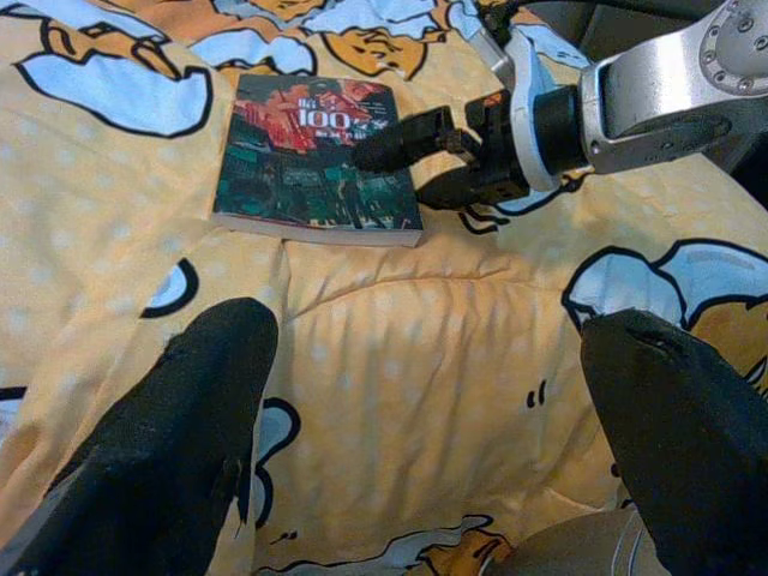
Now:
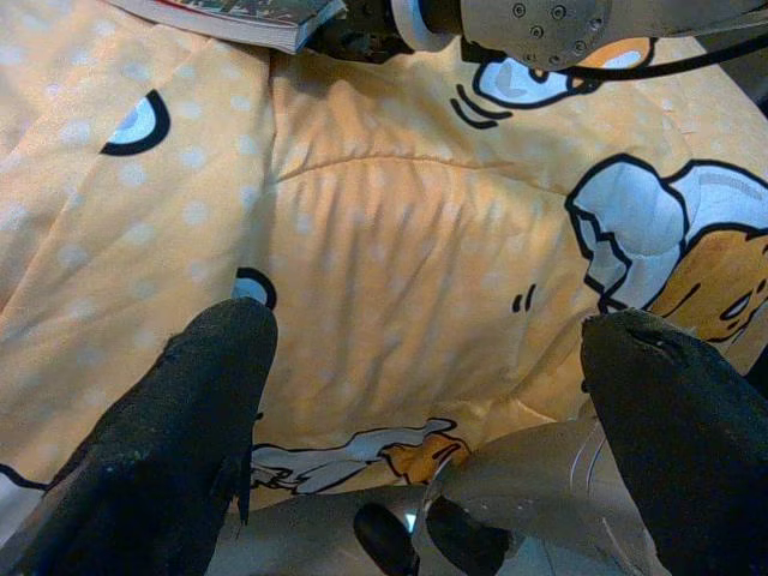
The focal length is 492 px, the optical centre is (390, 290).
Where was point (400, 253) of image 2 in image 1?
[412, 367]
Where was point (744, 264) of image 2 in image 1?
[751, 332]
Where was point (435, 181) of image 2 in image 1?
[437, 297]
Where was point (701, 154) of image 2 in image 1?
[686, 234]
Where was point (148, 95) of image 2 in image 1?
[179, 263]
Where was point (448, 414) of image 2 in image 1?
[482, 510]
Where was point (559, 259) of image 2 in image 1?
[565, 353]
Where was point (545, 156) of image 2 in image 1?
[537, 258]
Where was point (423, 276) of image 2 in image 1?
[436, 385]
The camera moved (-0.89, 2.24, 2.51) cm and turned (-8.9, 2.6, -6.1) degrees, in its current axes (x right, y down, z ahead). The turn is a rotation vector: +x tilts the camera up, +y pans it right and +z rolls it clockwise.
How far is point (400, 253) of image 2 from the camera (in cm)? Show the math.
In image 1: (412, 367)
Lens distortion: small
With the camera's turn undone = (412, 367) rotated by (8.9, -2.6, 6.1) degrees = (385, 291)
Disparity in y = 291 - 253 = 38 px
Pixels from centre = 291 - 290 = 1 px
Depth = (focal length · move down - pixels from centre · move ahead) / disparity = (492 · 2.24 - 1 · 2.51) / 38 = (1102.08 - 2.51) / 38 = 1099.57 / 38 = 28.9 cm
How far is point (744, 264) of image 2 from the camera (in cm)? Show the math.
In image 1: (751, 332)
Lens distortion: small
With the camera's turn undone = (751, 332) rotated by (8.9, -2.6, 6.1) degrees = (713, 291)
Disparity in x = 713 - 744 = -31 px
Pixels from centre = 713 - 390 = 323 px
Depth = (focal length · move right - pixels from centre · move ahead) / disparity = (492 · (-0.89) - 323 · 2.51) / (-31) = (-437.88 - 810.73) / (-31) = -1248.61 / (-31) = 40.3 cm
